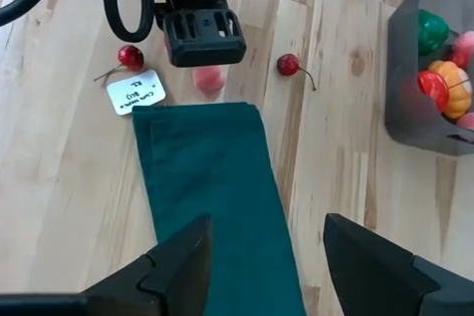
Does the small white label stretch wider than 51 mm?
Answer: no
Tell me the actual length of the small white label. (Unit: millimetres) A rough figure will do.
Answer: 50
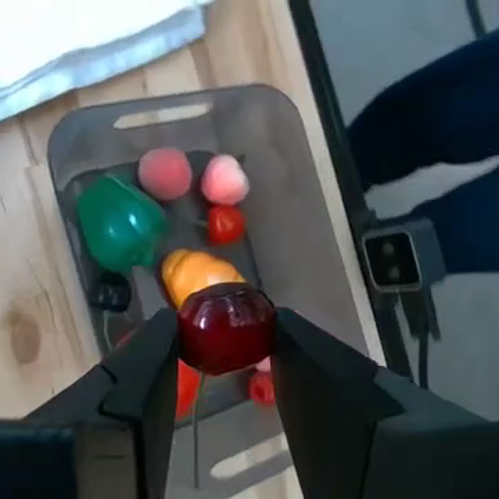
Does the red tomato at (225, 215) stretch wider than 40 mm?
Answer: no
